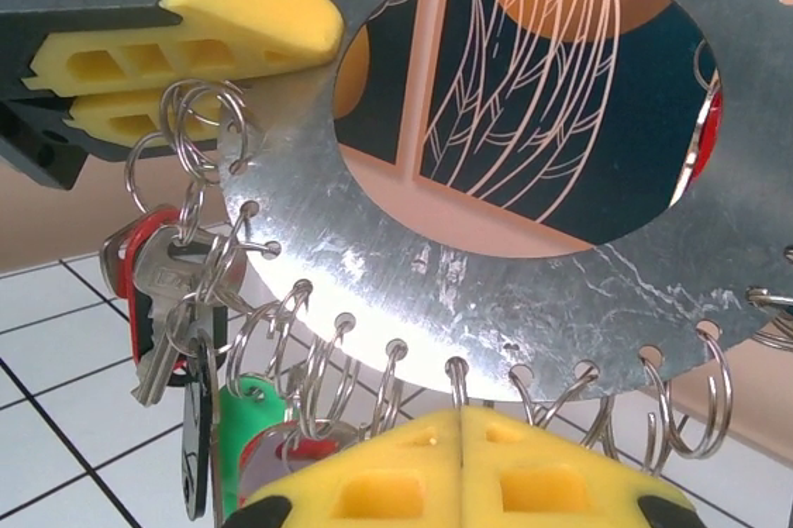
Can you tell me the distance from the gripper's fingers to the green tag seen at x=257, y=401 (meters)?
0.057 m.
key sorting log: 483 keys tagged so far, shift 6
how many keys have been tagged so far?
483 keys
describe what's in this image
A flat metal ring with small split rings through holes along its edge, some holding keys and tags, is seen close up with yellow gripper fingers around it, above a white surface with dark grid lines.
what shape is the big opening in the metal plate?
round, roughly oval from this angle
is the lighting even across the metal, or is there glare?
bright glare on part of it
